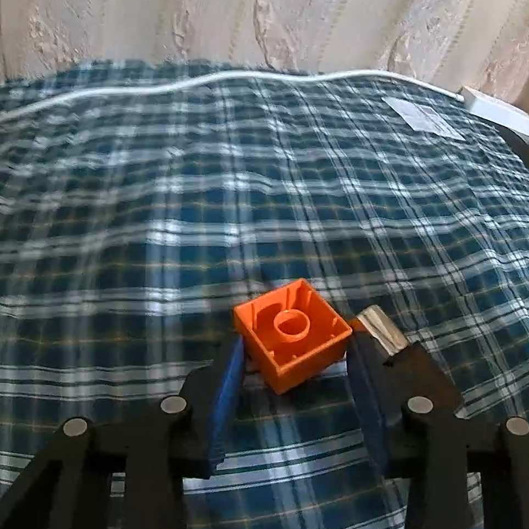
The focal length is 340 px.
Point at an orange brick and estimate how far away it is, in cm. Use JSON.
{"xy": [294, 343], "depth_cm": 11.2}
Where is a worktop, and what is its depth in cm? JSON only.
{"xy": [134, 227], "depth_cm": 16.0}
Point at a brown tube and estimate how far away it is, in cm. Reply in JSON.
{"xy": [401, 354], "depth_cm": 12.6}
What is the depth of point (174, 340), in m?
0.129
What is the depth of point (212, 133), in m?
0.232
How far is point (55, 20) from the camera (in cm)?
22.1
